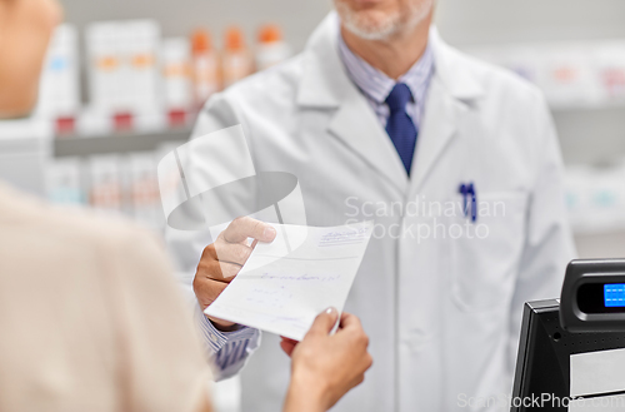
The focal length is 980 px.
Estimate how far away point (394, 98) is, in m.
1.48
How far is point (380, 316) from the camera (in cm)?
137.0
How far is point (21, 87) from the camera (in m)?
0.86
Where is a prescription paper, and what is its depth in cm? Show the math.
Pixel: (294, 278)
Edge pixels: (220, 318), (371, 231)
Size in pixels = √((371 - 220)² + (318 - 231)²) = 174 px
Actual size ≈ 19.0 cm
Distance from the camera = focal length · actual size / size in pixels = 980 · 19.0 / 174 = 107.0 cm
